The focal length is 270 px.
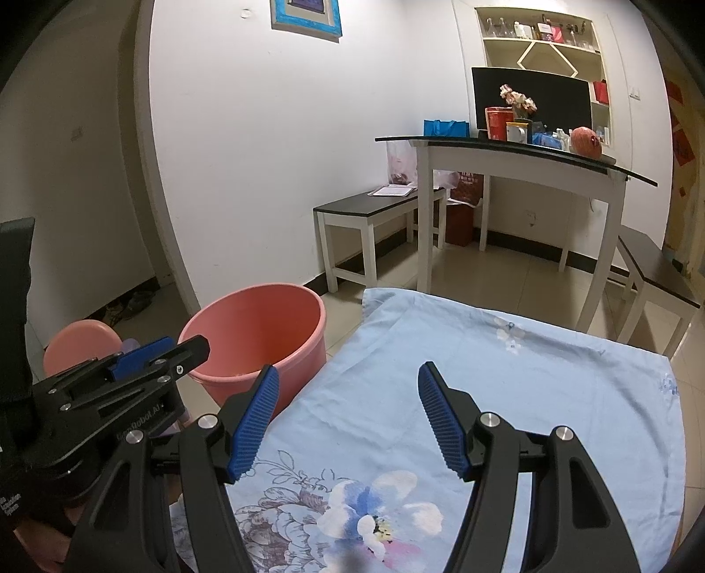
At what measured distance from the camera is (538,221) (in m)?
1.48

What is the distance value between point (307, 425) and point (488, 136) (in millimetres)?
1702

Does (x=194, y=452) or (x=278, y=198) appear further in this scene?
(x=278, y=198)

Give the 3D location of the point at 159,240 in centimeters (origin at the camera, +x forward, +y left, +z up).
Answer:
(164.6, 144.1, 44.2)

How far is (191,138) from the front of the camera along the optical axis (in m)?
0.67

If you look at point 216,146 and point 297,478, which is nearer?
point 297,478

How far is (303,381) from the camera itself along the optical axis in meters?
0.32

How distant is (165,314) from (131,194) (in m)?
0.92

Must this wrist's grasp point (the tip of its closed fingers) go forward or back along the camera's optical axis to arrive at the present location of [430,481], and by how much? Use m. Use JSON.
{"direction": "forward", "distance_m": 0.063}

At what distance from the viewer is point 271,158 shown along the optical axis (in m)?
0.95

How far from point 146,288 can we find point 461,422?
2284 millimetres

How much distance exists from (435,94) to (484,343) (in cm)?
195.3

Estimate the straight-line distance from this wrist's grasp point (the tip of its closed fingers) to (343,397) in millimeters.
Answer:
168

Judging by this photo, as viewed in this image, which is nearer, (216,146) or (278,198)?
(216,146)

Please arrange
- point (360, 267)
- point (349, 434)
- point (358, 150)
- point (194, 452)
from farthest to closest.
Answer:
point (360, 267) > point (358, 150) > point (349, 434) > point (194, 452)

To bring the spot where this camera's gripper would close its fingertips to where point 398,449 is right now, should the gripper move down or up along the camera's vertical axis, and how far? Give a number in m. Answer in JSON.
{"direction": "down", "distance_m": 0.105}

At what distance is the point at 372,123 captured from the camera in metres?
1.32

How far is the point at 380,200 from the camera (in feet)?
4.08

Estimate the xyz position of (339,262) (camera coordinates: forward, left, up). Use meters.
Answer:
(1.476, 0.060, 0.200)

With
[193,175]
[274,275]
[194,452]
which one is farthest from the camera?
[274,275]

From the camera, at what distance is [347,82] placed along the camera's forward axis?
1078 mm

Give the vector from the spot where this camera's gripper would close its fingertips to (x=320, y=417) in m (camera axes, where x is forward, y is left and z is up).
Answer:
(0.132, 0.032, -0.085)

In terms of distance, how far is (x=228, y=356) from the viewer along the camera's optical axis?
44.0cm

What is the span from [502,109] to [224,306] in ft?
5.29

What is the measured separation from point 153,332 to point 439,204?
1.95 meters

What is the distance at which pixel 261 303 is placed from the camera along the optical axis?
45.8 centimetres

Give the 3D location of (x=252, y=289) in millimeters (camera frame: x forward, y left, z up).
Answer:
(450, 169, 17)
